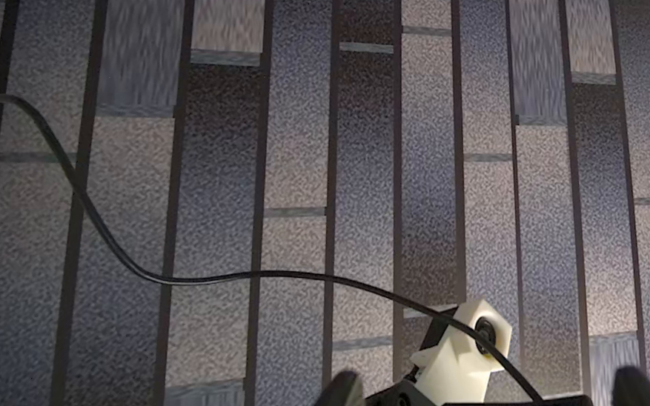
1. How far off is the spot at <167, 137> from whoever took this picture?
26.3 inches
2. Does the spot at <148, 53> fall at a range of less than 20 inches from the camera?
nope
3. For this image, determine the depth of the spot at <46, 213>.
26.2 inches
4. What's the distance to the spot at <307, 288> from the camera position?
26.2 inches
5. Is the spot at <124, 236> less than 60 inches away from where the picture was taken?
yep
6. What's the depth of the spot at <164, 129> in this frame?
26.4 inches
7. Depth of the spot at <614, 211> from the viewer?
26.3 inches
8. Judging from the image, how far is the spot at <164, 129> from the spot at <148, 53>?
3.5 inches
